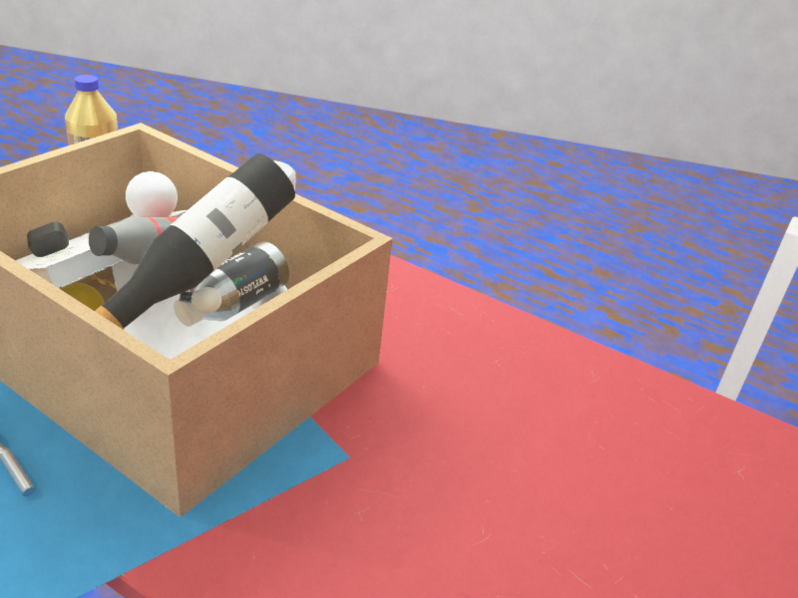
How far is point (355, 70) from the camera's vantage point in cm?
398.3

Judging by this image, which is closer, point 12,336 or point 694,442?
point 12,336

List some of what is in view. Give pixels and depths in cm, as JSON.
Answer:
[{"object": "charger", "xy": [47, 239], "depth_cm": 85.9}, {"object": "ball", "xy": [151, 195], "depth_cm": 87.9}]

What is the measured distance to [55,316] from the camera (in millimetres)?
696

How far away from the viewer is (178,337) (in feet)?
2.835

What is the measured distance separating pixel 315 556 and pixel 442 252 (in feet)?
7.561

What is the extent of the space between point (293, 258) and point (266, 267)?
0.084 meters

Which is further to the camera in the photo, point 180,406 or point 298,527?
point 298,527

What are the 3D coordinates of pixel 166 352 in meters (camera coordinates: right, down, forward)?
(-0.251, 0.057, 0.850)

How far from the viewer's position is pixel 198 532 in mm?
706

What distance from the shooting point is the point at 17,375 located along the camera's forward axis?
0.805 metres

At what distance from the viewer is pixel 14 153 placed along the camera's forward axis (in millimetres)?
3259

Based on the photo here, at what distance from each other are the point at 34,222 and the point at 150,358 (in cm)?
38.8

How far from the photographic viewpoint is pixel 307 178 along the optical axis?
334.2 centimetres

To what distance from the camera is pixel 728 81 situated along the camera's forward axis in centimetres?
367.0

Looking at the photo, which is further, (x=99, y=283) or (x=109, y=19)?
(x=109, y=19)

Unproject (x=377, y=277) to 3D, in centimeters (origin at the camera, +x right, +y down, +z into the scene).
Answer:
(-2.3, -2.3, 83.9)

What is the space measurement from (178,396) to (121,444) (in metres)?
0.126
